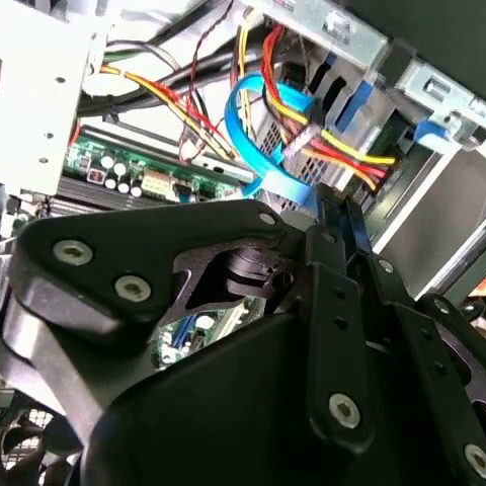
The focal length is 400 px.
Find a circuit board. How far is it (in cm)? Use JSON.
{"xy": [128, 172], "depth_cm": 30.0}
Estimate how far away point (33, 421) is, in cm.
34.4
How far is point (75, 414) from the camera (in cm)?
6.6
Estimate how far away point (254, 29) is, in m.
0.216
